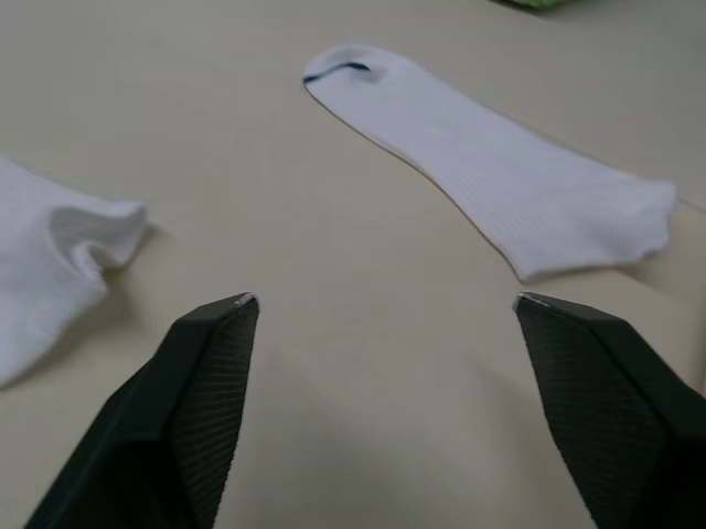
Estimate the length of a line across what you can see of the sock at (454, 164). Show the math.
Actual span ≈ 17.7 cm
Edges: (319, 101), (646, 255)
Span in pixels = √((646 - 319)² + (255 - 101)²) = 361 px
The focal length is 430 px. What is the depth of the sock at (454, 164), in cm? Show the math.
Distance from the camera = focal length × actual span / span in pixels = 430 × 17.7 / 361 = 21.1 cm
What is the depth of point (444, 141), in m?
0.226
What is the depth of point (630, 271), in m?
0.179
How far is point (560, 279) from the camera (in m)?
0.173
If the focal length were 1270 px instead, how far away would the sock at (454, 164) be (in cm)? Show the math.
Distance from the camera = focal length × actual span / span in pixels = 1270 × 17.7 / 361 = 62.3 cm
